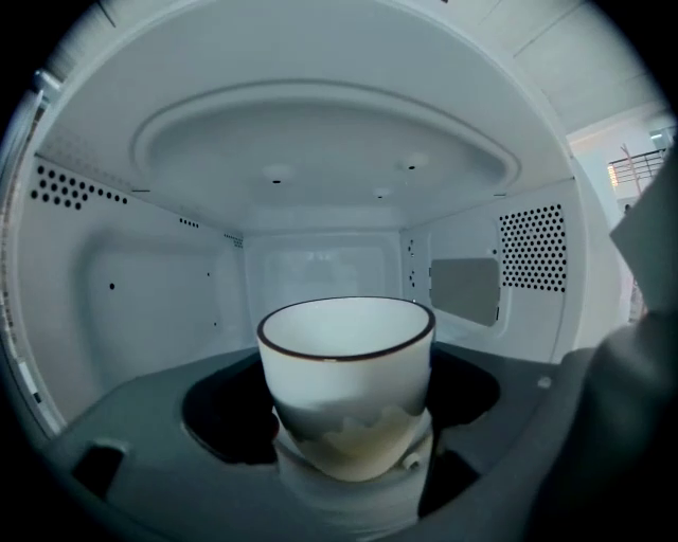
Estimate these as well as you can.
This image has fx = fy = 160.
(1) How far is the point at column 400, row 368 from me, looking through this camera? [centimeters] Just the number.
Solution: 4.8
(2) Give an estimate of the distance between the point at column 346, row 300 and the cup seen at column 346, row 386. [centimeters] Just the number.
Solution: 6.1
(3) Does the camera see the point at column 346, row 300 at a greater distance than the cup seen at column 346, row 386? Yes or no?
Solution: Yes.
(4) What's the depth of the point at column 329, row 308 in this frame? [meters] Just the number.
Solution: 0.100
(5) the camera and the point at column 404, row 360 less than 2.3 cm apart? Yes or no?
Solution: No.
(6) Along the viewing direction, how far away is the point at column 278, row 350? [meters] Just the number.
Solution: 0.050
